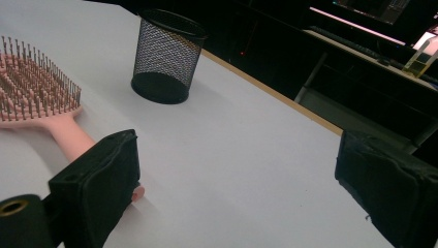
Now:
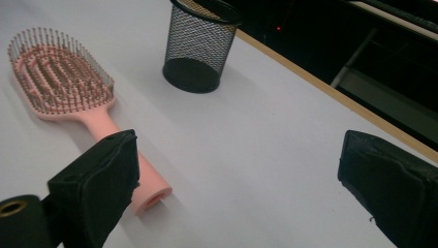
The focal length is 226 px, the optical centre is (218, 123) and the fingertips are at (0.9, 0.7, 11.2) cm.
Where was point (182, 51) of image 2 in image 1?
[150, 65]
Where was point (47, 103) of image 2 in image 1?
[3, 111]
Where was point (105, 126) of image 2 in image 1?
[72, 133]
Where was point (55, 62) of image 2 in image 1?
[13, 70]
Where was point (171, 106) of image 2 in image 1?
[141, 116]
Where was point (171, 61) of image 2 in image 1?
[140, 74]
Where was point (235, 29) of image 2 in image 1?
[201, 48]
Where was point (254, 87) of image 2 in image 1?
[222, 99]
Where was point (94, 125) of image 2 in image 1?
[60, 131]
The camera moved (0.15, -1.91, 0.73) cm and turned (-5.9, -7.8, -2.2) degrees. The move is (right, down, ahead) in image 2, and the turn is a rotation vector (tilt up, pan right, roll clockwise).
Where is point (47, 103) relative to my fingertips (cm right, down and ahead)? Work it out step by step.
Match in image 1: (3, 111)
Lens distortion: small
Without the rotation = (3, 111) rotated by (5.9, 7.8, 2.2) degrees = (54, 83)
Shift in y = 83 - 103 = -20 px
Pixels from centre = 83 - 123 = -40 px
Depth = (focal length * move down - pixels from centre * move ahead) / shift = (226 * (-1.91) - (-40) * 0.73) / (-20) = (-431.66 - (-29.2)) / (-20) = -402.46 / (-20) = 20.1 cm
Right of the camera: about -15.5 cm
Down from the camera: about -1.8 cm
Offset = (right, down, depth) - fingertips = (-15.5, -1.8, 20.1) - (0.9, 0.7, 11.2) = (-16.4, -2.5, 8.9) cm
Between the fingers? no
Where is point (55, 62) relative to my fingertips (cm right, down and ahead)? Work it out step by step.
Match in image 1: (13, 70)
Lens distortion: small
Without the rotation = (13, 70) rotated by (5.9, 7.8, 2.2) degrees = (61, 45)
Shift in y = 45 - 62 = -17 px
Pixels from centre = 45 - 123 = -78 px
Depth = (focal length * move down - pixels from centre * move ahead) / shift = (226 * (-1.91) - (-78) * 0.73) / (-17) = (-431.66 - (-56.94)) / (-17) = -374.72 / (-17) = 22.0 cm
Right of the camera: about -16.1 cm
Down from the camera: about -6.1 cm
Offset = (right, down, depth) - fingertips = (-16.1, -6.1, 22.0) - (0.9, 0.7, 11.2) = (-17.0, -6.8, 10.8) cm
Between the fingers? no
